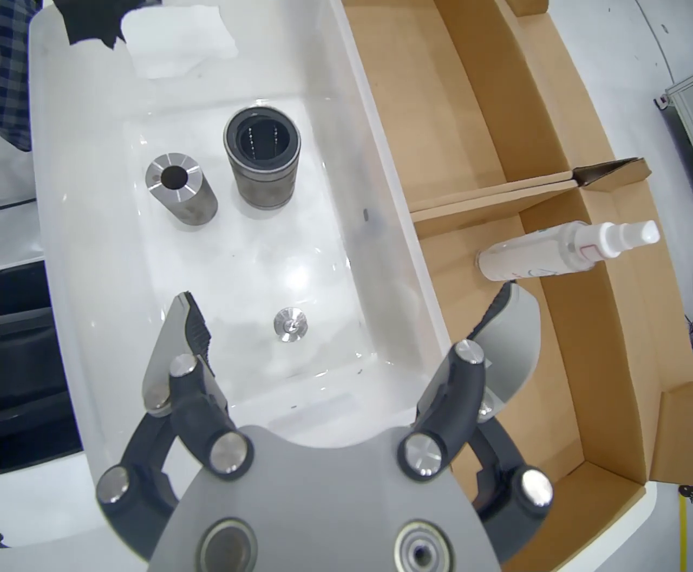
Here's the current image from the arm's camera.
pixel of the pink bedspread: Not in view.
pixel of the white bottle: (563, 252)
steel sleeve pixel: (182, 189)
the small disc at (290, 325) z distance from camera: 23.5 cm.
